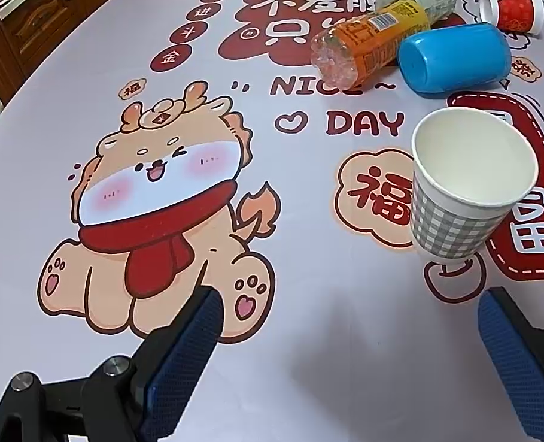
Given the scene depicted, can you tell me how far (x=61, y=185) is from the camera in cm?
33.1

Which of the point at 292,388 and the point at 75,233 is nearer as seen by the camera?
the point at 292,388

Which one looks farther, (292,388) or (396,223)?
(396,223)

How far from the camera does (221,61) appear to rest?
1.318 ft

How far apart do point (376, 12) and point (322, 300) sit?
279 millimetres

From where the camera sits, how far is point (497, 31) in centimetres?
27.5

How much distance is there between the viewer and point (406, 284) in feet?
0.738

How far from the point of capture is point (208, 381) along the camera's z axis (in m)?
0.212

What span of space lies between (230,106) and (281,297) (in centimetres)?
20.2

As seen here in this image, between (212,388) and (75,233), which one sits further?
(75,233)

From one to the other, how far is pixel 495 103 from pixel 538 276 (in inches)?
7.55

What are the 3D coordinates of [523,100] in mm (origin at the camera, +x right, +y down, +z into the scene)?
(258, -125, 302)

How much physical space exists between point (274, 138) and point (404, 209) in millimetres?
129

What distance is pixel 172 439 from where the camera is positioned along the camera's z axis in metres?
0.195

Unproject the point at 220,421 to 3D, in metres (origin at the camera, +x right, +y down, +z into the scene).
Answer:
(-0.036, 0.120, 0.198)

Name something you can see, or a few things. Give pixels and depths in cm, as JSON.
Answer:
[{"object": "blue cup", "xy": [453, 57], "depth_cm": 27.9}, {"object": "red paper cup", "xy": [514, 9], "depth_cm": 33.8}, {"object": "round table", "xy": [49, 124], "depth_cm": 39.9}, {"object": "grey-checked paper cup", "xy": [468, 183], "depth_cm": 20.2}]

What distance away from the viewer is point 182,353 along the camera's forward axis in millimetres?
91

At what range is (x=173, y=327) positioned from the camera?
3.81 inches
